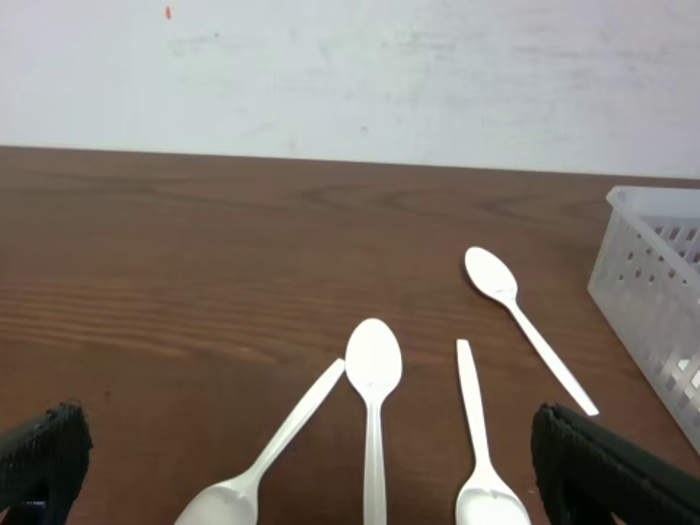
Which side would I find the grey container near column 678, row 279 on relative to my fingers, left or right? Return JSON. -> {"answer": "right"}
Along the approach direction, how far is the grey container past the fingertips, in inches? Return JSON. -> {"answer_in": 6.9}
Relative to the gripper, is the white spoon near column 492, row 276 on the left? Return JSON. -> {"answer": false}
